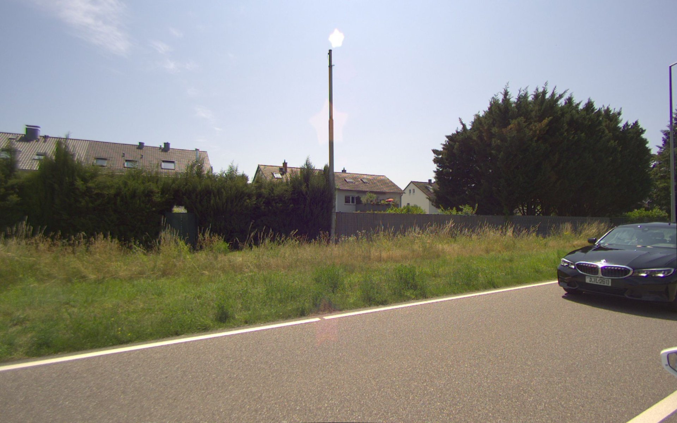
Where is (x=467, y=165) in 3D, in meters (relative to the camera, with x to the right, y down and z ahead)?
(10.26, -3.77, 28.16)

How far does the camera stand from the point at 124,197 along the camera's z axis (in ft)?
45.8

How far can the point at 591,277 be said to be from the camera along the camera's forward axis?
7.16 meters

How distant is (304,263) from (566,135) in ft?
76.5

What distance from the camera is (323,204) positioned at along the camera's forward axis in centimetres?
1798

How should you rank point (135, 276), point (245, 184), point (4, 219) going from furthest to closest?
1. point (245, 184)
2. point (4, 219)
3. point (135, 276)

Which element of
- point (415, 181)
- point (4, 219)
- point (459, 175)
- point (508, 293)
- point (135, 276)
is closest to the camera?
point (508, 293)

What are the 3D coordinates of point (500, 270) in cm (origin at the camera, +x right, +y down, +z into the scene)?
(438, 150, 958)

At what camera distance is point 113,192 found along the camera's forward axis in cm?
1399

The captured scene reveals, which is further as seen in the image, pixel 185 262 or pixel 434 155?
pixel 434 155

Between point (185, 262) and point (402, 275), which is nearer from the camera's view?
point (402, 275)

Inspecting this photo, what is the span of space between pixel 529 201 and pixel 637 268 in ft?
78.7

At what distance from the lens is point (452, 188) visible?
29451 millimetres

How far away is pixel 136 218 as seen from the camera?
46.7 ft

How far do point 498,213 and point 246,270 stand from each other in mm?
23805

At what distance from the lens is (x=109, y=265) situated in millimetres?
7438

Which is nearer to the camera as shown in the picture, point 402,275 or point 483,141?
point 402,275

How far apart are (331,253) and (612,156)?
2749 centimetres

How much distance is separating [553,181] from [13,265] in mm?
27962

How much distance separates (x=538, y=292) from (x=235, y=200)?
12.9 metres

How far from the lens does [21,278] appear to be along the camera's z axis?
6.84 meters

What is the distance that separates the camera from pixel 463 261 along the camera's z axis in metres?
10.2

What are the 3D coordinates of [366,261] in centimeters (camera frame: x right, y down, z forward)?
(76, 136, 1048)
